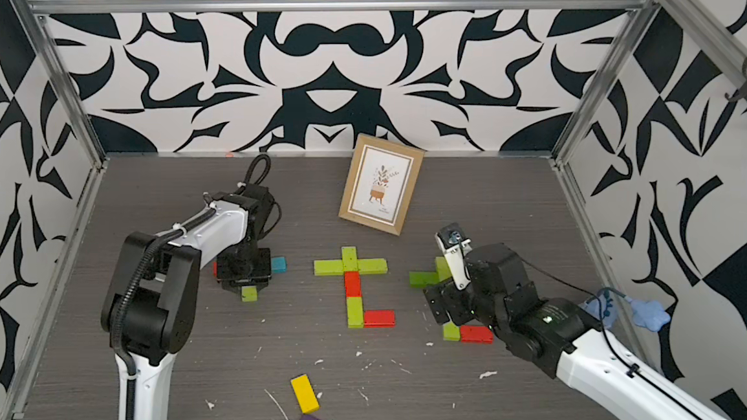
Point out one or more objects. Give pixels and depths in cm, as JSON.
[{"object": "lime block stacked middle", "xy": [350, 260], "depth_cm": 102.5}, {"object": "yellow block", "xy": [304, 391], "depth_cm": 85.7}, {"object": "lime block", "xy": [321, 268], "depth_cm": 101.1}, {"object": "red block", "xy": [352, 281], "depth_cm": 99.7}, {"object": "wooden picture frame", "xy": [381, 179], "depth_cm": 105.5}]
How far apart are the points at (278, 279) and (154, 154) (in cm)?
50.3
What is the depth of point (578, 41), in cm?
103.0
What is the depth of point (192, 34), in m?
1.01
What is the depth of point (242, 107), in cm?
116.4
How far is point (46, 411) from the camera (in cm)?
85.8
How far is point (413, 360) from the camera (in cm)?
90.5
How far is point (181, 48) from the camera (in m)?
1.04
